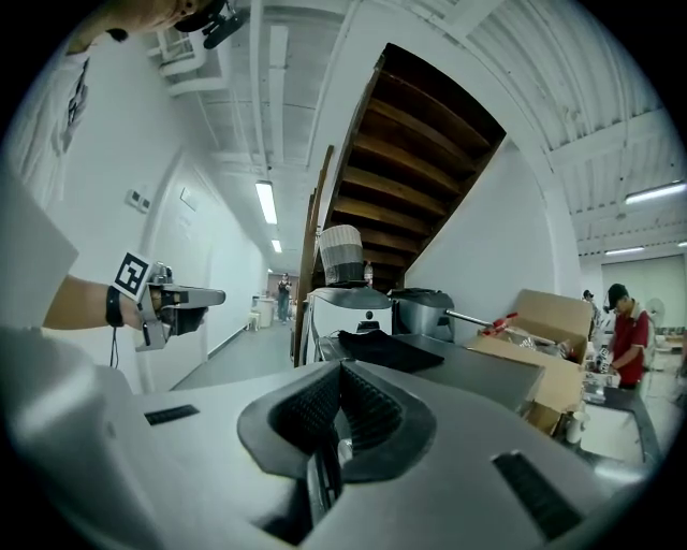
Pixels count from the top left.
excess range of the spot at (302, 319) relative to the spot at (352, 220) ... 1.1 feet
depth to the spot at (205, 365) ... 4.9 feet
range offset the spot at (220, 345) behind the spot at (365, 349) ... 5.0 feet
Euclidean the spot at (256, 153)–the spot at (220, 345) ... 8.6 feet
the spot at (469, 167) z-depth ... 3.6 feet
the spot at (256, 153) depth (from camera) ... 4.1 feet
